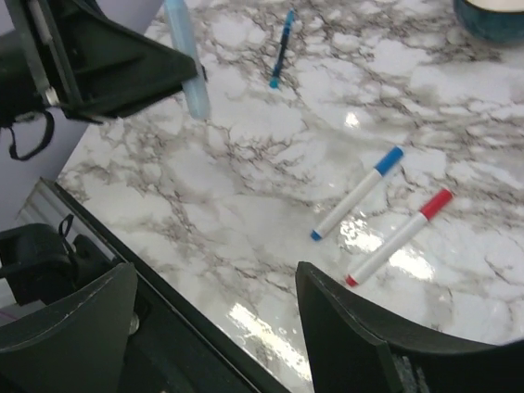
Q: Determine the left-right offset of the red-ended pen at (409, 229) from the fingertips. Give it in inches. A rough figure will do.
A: 7 inches to the right.
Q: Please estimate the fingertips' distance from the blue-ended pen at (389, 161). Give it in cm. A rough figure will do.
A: approx 28 centimetres
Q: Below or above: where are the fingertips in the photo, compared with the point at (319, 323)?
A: The fingertips appear above the point at (319, 323) in the photo.
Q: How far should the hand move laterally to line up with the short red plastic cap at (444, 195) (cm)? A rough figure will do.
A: About 20 centimetres to the right, I think.
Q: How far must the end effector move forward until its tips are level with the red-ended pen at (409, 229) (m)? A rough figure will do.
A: Estimated 0.13 metres.
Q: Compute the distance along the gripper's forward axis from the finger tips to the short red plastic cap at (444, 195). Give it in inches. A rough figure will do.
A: 6 inches more.
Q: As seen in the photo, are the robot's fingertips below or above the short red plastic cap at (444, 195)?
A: In the photo, the robot's fingertips are below the short red plastic cap at (444, 195).
